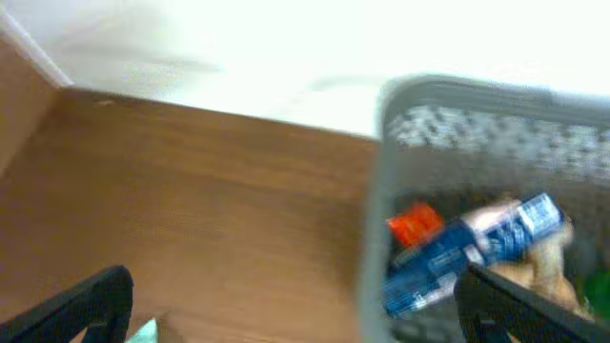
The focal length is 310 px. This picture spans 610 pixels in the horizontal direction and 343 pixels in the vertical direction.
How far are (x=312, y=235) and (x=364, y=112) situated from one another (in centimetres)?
24.2

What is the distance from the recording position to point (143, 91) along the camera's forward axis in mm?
647

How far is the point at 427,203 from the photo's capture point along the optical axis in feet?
1.701

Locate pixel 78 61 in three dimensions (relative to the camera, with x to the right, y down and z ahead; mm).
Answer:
(-444, -216, 598)

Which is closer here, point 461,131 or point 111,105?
point 461,131

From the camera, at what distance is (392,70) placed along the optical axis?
46.9 cm

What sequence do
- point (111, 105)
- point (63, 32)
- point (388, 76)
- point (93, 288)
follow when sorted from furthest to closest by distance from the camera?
point (111, 105), point (63, 32), point (388, 76), point (93, 288)

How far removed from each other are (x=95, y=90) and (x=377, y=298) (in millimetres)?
733

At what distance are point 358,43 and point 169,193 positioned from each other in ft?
1.386

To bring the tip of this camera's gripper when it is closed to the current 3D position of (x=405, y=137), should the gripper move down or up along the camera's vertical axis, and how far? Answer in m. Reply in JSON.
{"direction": "up", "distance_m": 0.080}

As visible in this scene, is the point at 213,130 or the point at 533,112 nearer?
the point at 533,112

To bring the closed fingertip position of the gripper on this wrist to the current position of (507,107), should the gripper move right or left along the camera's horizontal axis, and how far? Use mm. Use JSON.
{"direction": "right", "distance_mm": 222}

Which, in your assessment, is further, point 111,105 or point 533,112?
point 111,105

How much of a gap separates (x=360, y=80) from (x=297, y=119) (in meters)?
0.171

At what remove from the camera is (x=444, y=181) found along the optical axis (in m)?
0.489

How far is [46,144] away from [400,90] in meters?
0.702

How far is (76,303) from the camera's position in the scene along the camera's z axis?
0.227 ft

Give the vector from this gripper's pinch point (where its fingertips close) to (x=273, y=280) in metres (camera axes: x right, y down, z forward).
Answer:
(-0.052, 0.144, 0.410)

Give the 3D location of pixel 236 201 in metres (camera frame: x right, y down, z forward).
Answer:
(-0.126, 0.054, 0.569)

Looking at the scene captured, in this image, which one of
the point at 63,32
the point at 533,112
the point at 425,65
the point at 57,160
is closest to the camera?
the point at 533,112

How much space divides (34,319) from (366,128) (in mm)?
586

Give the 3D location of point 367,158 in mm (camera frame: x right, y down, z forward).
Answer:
(121, -27, 607)

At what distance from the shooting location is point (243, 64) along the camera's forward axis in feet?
1.710

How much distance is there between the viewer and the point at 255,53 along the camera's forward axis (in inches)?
19.46

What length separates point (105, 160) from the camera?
24.02 inches

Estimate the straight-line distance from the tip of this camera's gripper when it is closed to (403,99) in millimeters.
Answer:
287

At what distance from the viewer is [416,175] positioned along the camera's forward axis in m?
0.490
